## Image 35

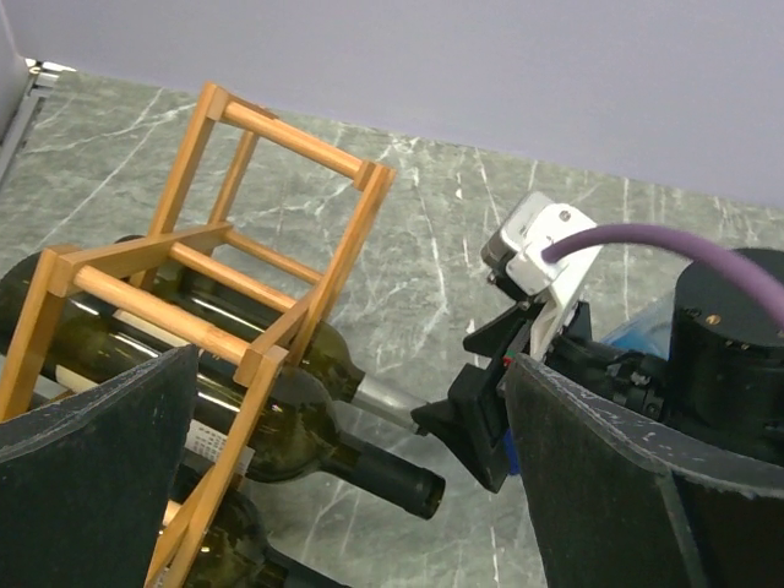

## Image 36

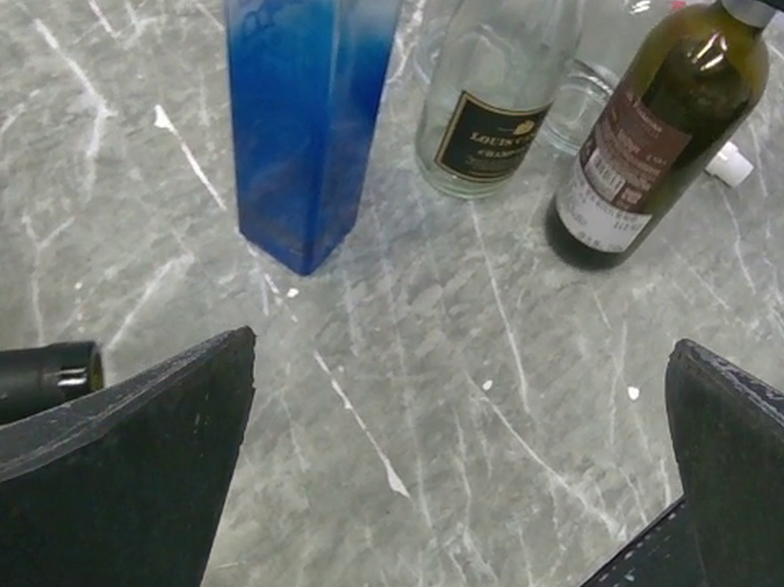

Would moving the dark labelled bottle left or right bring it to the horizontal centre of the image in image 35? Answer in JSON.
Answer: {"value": "right"}
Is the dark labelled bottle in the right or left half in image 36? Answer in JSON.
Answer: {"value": "right"}
